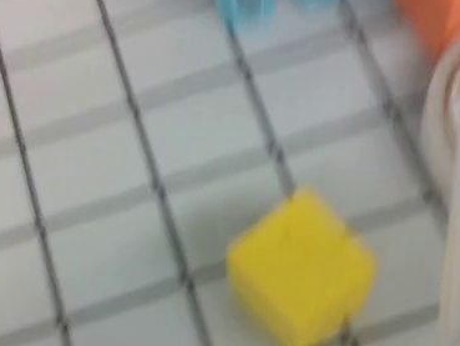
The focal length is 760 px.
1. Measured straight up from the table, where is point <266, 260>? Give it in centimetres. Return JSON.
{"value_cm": 3.3}
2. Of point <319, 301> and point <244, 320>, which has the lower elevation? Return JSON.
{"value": "point <244, 320>"}
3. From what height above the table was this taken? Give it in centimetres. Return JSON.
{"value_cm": 25.5}
